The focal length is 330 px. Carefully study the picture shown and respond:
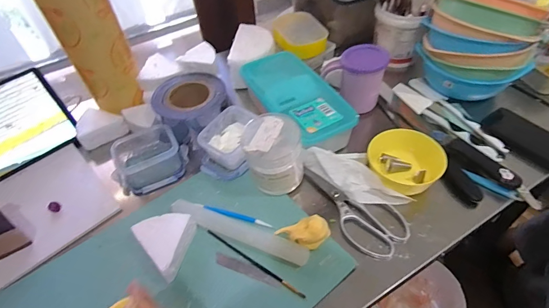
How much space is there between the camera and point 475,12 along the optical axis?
1.934ft

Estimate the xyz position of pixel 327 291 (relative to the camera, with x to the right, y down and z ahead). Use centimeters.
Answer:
(7.0, 18.3, 43.4)

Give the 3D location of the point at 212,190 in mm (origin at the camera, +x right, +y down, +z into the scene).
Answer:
(-104, 62, 552)

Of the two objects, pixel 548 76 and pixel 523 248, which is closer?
pixel 548 76

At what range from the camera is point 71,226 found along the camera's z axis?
1.706ft

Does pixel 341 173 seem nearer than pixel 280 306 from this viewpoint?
No

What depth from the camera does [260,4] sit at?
2270 mm

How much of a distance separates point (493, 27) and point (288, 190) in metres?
0.467

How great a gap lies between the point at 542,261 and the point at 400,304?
0.377 metres

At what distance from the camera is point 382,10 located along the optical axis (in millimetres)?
684

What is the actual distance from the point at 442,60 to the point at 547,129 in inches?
9.68

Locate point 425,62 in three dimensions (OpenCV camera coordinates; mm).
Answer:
(301, -182, 655)

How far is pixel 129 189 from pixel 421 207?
48.7 cm

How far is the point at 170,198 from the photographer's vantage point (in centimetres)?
54.5

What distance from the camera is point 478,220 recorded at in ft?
1.619

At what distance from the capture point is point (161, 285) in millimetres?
452

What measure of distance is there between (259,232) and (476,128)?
1.397ft

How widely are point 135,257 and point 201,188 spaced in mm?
146

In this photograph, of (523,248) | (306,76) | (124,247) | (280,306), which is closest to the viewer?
(280,306)

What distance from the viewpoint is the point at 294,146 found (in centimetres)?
47.3

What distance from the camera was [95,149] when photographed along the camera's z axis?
0.627m

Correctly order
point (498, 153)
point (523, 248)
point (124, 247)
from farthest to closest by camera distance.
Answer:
point (523, 248) → point (498, 153) → point (124, 247)

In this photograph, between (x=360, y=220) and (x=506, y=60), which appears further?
(x=506, y=60)
